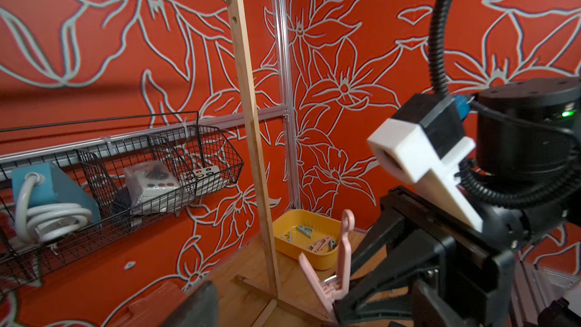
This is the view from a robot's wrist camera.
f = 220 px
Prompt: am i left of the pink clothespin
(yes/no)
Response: Yes.

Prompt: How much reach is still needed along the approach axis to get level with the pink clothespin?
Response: 3.9 cm.

